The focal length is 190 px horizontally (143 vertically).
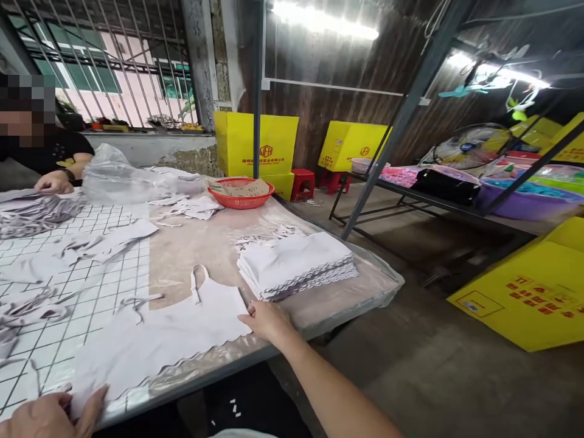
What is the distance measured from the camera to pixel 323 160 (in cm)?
254.6

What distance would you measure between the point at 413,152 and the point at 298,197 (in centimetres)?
285.5

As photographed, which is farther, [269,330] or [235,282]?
[235,282]

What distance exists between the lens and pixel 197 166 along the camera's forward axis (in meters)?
2.004

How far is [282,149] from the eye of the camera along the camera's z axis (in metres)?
1.858

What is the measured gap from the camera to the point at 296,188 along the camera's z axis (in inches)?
94.35

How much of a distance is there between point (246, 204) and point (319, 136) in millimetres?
2072

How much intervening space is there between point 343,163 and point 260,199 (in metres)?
1.881

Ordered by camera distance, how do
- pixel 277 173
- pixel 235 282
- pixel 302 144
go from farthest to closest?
pixel 302 144
pixel 277 173
pixel 235 282

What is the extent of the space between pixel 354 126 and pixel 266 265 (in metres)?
2.461

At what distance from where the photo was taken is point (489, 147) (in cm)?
185.2

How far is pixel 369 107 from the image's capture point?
2.535 m

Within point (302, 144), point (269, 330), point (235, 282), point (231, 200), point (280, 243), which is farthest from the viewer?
point (302, 144)

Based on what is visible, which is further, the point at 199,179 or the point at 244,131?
the point at 244,131

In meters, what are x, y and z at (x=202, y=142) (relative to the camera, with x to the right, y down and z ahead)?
(-0.905, -1.031, 1.872)

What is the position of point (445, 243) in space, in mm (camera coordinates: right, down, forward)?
(1411, 302, 1966)

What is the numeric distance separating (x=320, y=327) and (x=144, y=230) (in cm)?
67.9

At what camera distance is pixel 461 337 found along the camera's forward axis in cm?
113.6

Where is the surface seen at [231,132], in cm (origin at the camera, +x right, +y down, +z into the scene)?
(-50.5, -95.8, 156.9)

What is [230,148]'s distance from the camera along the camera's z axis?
1.658 metres

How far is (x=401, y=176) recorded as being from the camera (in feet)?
5.561

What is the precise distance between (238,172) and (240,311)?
162.6cm

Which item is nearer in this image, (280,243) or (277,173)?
(280,243)
